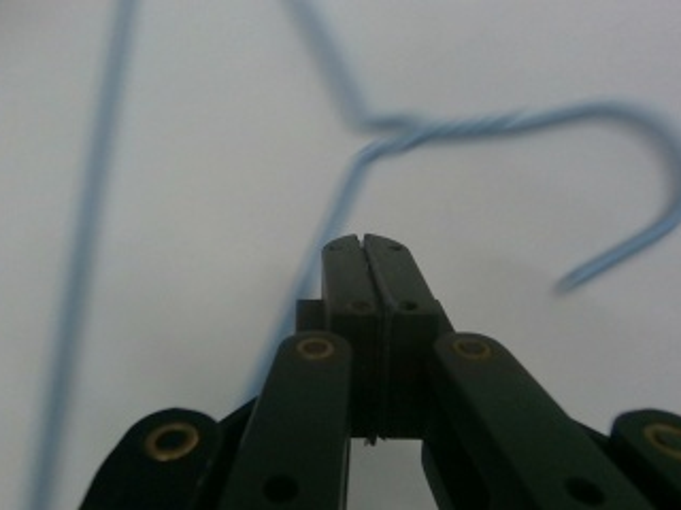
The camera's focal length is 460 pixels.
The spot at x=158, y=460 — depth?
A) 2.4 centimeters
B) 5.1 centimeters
B
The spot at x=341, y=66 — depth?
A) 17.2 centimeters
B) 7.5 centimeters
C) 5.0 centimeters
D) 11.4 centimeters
A
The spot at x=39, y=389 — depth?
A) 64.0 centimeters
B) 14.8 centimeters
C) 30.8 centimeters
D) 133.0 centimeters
B
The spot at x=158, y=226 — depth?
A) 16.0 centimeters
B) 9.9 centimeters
A
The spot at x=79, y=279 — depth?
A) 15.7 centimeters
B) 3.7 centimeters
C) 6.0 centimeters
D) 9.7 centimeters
A
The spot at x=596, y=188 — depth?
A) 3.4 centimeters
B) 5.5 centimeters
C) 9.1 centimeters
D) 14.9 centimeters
D
